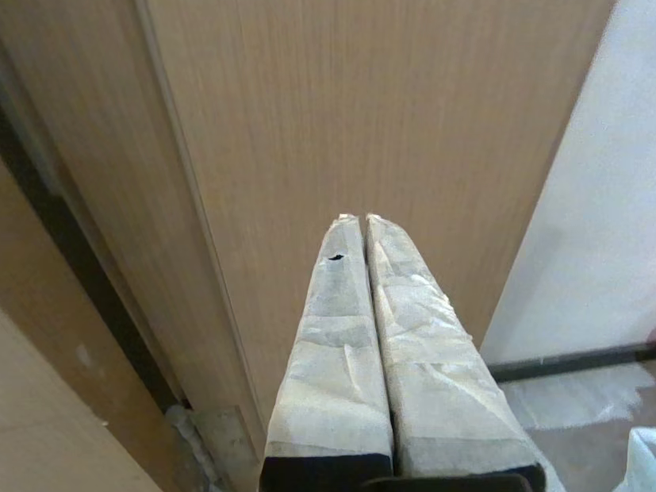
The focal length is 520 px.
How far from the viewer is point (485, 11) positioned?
213 mm

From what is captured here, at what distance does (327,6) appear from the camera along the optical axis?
0.205 meters

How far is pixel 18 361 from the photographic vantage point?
0.270 m

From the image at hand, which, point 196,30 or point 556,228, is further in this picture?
point 556,228

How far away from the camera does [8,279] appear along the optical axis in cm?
24.8

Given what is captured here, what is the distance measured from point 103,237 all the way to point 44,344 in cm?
7.9

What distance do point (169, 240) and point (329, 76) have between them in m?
0.164

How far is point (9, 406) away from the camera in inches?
11.86

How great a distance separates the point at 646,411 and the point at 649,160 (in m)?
0.455

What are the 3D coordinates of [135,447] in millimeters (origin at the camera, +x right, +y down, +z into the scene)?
(-148, 155, 391)

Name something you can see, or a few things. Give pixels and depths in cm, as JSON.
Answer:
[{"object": "door", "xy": [364, 109], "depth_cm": 24.2}]

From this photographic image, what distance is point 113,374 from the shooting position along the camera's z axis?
0.367m

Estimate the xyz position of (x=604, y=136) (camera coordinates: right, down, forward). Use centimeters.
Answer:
(25.7, -10.1, 49.0)

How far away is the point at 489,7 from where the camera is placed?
0.694 ft

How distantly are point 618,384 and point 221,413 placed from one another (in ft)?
2.123

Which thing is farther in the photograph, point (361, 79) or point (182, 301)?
point (182, 301)

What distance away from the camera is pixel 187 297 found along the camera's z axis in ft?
1.247

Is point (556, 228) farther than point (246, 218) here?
Yes
